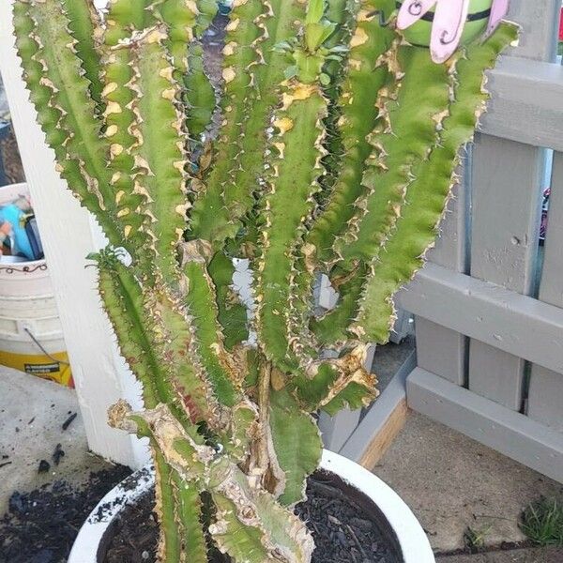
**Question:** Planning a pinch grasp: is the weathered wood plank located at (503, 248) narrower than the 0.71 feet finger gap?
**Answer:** Yep

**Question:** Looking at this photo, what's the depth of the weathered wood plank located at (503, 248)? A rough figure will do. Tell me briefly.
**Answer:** 7 feet or so.

